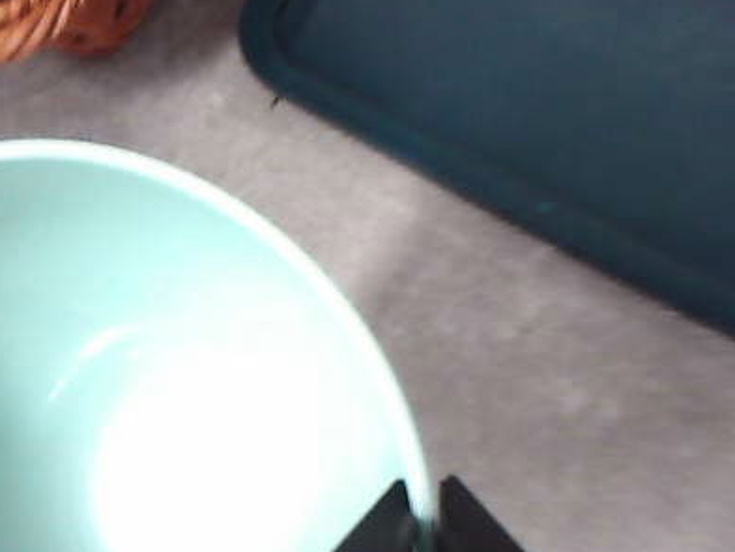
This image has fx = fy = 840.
1. depth from camera for the spot at pixel [734, 543]
I need it in cm. No need to be exact.
It's roughly 23 cm from the lens.
2. Which one is farther, camera-wise: the spot at pixel [113, 272] or the spot at pixel [225, 32]?
The spot at pixel [225, 32] lies farther out.
3. how far away is the spot at pixel [197, 158] from the camera in this shot
I need it in cm. No need to be exact.
Around 30 cm.
4. From this vantage point, how far off is the spot at pixel [389, 508], in cm? No need to be exact.
Maybe 11 cm.
5. Find the distance between the spot at pixel [502, 19] and the camera. I need it in cm. No need to be exact.
Roughly 28 cm.
